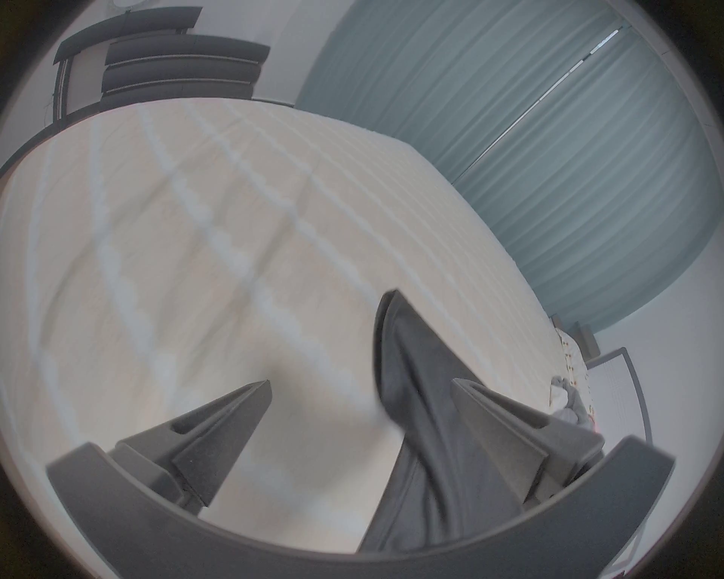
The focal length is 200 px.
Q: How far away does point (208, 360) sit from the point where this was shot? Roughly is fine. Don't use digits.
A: three inches
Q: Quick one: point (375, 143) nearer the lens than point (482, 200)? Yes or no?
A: yes
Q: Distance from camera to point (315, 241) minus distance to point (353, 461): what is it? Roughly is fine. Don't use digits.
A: three inches
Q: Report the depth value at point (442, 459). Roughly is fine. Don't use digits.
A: five inches
